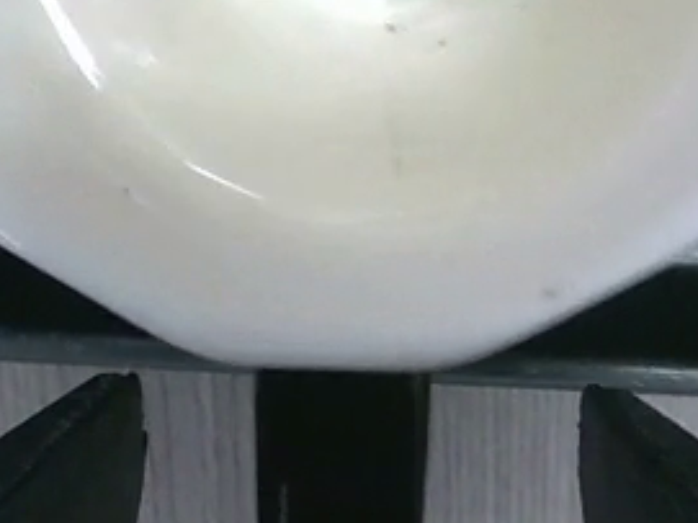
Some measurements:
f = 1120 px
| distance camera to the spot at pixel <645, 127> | 8.5 centimetres |
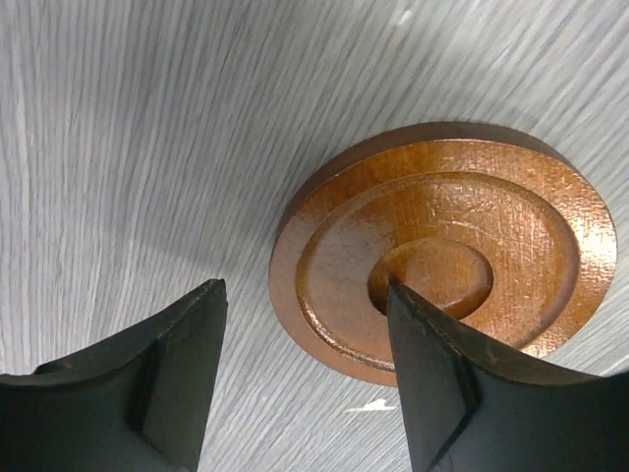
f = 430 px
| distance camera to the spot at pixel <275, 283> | 14.5 centimetres |
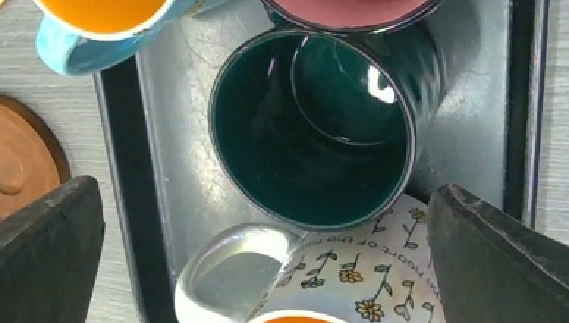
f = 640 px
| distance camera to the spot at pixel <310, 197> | 29.3 centimetres |
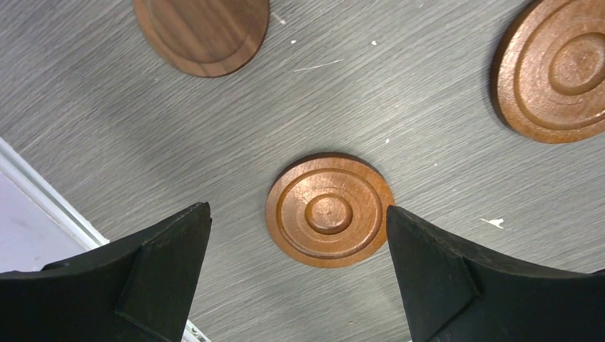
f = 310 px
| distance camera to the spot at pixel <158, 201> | 27.1 centimetres |
